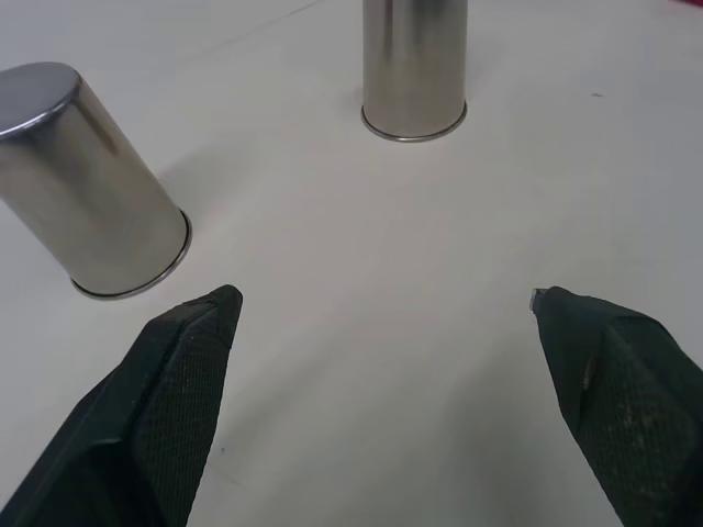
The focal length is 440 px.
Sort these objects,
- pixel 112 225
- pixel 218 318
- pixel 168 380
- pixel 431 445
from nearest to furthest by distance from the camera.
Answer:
pixel 168 380, pixel 218 318, pixel 431 445, pixel 112 225

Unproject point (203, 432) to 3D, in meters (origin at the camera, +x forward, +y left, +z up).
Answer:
(0.077, 0.026, -0.030)

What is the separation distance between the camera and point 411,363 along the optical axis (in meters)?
0.152

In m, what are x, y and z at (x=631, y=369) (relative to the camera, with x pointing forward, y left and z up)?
(0.065, -0.043, -0.016)

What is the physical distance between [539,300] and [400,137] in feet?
0.512

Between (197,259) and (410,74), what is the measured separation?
0.135 meters

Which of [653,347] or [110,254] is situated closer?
[653,347]

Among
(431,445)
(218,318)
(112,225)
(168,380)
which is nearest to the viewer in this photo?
(168,380)

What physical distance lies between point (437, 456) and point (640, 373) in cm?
7.7

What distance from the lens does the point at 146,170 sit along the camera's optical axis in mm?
188

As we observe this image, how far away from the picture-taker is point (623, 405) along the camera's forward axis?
67 mm

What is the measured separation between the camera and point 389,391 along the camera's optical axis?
0.147 meters

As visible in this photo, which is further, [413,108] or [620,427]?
[413,108]

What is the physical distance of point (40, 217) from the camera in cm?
15.9

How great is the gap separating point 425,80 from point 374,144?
1.63 inches

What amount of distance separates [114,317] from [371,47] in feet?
0.566

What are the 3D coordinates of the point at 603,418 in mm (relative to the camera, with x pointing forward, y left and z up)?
(71, -42, -26)

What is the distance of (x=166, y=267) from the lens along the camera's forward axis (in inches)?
7.97

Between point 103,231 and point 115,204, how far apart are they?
12 millimetres

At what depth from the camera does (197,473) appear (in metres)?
0.073

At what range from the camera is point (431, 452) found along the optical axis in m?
0.129

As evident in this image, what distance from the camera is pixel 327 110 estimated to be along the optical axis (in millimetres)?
255

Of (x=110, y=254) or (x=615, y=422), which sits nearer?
(x=615, y=422)
